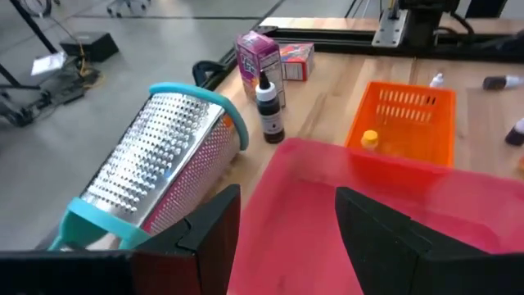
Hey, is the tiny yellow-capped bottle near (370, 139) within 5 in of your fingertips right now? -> nope
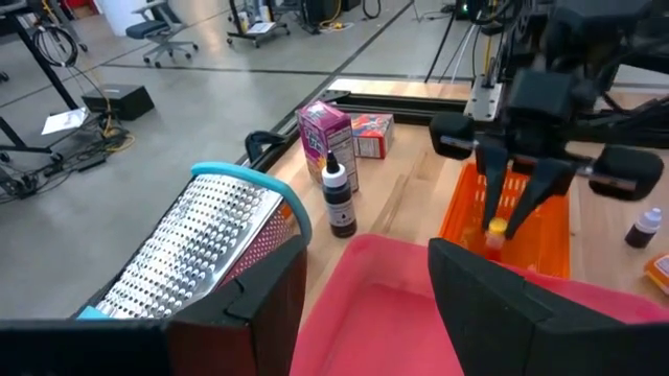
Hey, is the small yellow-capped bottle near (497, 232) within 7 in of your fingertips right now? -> nope
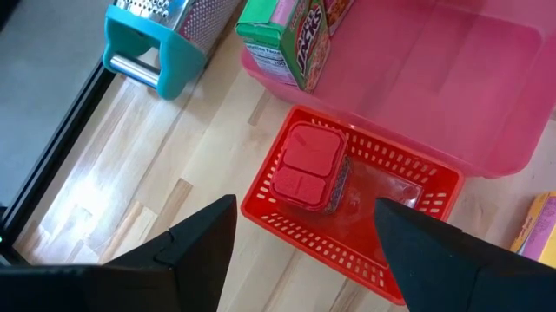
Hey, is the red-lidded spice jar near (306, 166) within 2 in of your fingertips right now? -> nope
